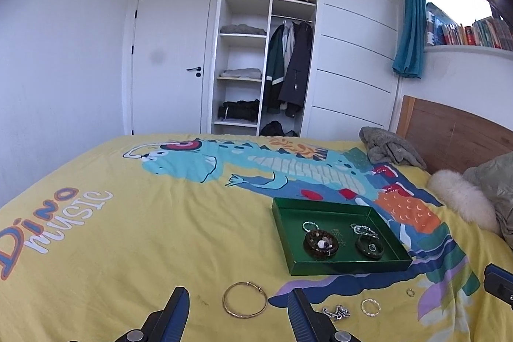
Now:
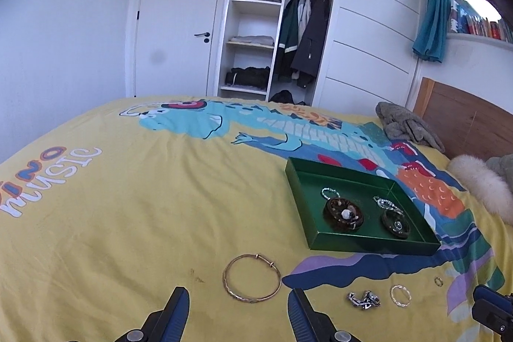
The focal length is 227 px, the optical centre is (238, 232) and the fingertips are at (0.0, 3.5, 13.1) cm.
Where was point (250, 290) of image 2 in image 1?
[243, 309]
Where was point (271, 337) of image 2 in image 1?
out of view
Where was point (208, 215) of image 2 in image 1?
[208, 252]
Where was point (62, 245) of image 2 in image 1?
[92, 279]
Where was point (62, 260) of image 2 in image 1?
[94, 291]
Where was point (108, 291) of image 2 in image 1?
[136, 314]
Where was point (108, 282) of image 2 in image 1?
[135, 307]
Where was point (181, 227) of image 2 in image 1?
[188, 263]
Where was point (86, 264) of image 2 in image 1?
[115, 293]
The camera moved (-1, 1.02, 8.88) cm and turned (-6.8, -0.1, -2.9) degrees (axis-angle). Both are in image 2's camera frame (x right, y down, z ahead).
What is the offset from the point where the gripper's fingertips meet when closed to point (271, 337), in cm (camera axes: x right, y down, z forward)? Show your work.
In image 1: out of view, so can't triangulate
Depth by eye ≈ 21.8 cm
Right of the camera ≈ 3.4 cm
Down from the camera ≈ 11.0 cm
From the fingertips = (right, down, depth) - fingertips = (3.4, 11.0, 21.8) - (0.0, 3.5, 13.1) = (3.4, 7.5, 8.7) cm
Between the fingers? no
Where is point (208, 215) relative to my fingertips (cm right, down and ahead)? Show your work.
In image 1: (208, 252)
Lens distortion: small
With the camera's turn undone = (208, 252) rotated by (6.8, 0.1, 2.9) degrees = (208, 223)
Disparity in y = 223 - 215 = 8 px, too small to triangulate
Depth by eye ≈ 33.4 cm
Right of the camera = (x - centre x) · depth / focal length = (208 - 238) · 33.4 / 227 = -4.4 cm
Down from the camera = (y - centre y) · depth / focal length = (215 - 232) · 33.4 / 227 = -2.5 cm
From the fingertips = (right, down, depth) - fingertips = (-4.4, -2.5, 33.4) - (0.0, 3.5, 13.1) = (-4.4, -6.0, 20.3) cm
Between the fingers? no
